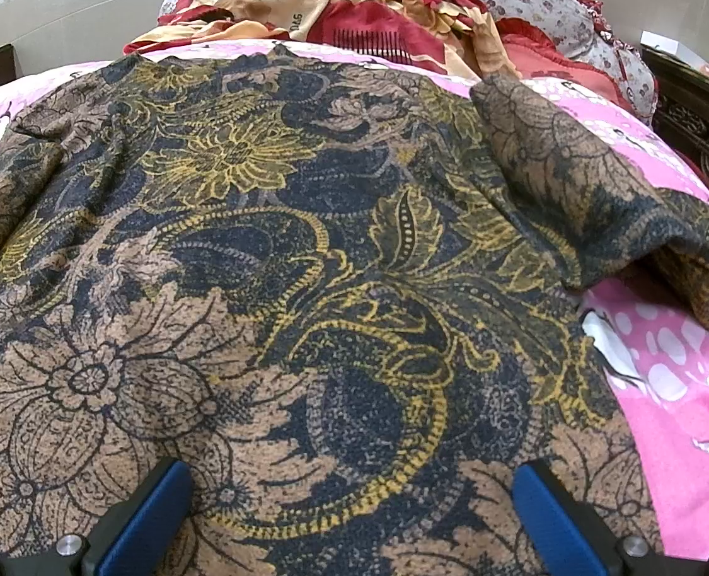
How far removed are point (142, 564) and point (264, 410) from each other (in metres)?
0.059

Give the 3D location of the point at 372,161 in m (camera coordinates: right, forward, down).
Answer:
(0.010, 0.202, -0.069)

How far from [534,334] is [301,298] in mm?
88

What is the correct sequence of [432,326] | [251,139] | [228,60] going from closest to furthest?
[432,326] < [251,139] < [228,60]

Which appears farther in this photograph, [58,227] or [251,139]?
[251,139]

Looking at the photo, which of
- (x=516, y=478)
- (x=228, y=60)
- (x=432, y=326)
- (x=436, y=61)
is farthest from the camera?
(x=436, y=61)

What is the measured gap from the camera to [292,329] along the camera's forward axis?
0.435 ft

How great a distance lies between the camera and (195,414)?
105 mm

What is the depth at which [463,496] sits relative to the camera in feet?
0.293

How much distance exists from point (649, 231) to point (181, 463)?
0.583ft

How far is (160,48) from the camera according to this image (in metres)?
0.373

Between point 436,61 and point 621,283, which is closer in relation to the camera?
point 621,283

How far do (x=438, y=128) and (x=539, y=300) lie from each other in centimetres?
12.7

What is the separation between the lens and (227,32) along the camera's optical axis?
0.391 meters

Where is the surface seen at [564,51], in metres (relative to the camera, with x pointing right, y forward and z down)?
(0.511, 0.722, -0.614)

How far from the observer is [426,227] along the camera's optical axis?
17.2cm

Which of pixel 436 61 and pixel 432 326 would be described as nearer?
pixel 432 326

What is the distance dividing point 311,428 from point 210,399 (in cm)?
3.3

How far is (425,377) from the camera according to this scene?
119 millimetres

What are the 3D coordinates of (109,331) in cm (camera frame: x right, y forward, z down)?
(-9.1, 12.1, 1.3)

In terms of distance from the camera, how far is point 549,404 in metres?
0.111

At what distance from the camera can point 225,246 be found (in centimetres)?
15.8

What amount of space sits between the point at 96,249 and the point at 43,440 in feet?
0.340
